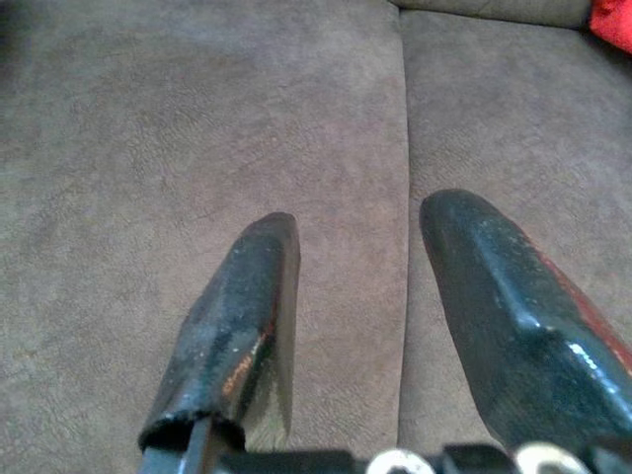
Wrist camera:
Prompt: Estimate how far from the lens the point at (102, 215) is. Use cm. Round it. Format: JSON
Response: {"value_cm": 26}

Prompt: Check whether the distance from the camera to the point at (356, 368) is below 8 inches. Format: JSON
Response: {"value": false}

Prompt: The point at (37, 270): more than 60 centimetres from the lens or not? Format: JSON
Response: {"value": false}

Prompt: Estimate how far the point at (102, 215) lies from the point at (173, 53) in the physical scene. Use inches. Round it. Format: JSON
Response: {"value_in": 6}

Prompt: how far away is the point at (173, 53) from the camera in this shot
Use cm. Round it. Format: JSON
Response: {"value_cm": 33}

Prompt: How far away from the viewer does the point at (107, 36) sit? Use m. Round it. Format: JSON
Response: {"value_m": 0.33}

